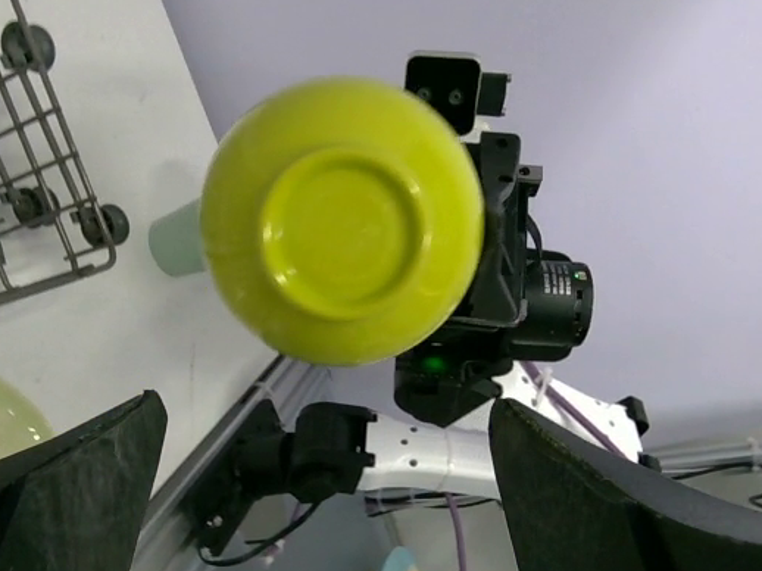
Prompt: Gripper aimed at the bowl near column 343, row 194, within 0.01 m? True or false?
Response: False

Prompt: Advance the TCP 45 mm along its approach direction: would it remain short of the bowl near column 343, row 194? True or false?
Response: True

